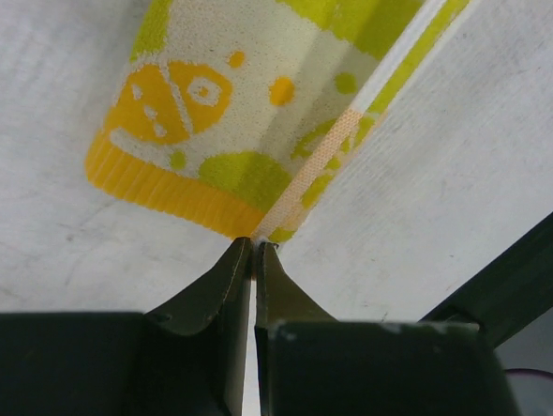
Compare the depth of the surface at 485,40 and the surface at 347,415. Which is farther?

the surface at 485,40

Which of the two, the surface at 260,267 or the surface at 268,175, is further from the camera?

the surface at 268,175

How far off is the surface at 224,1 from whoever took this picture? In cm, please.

13.0 cm

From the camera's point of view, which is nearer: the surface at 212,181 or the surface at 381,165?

the surface at 212,181

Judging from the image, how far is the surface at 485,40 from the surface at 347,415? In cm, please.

19.6 cm

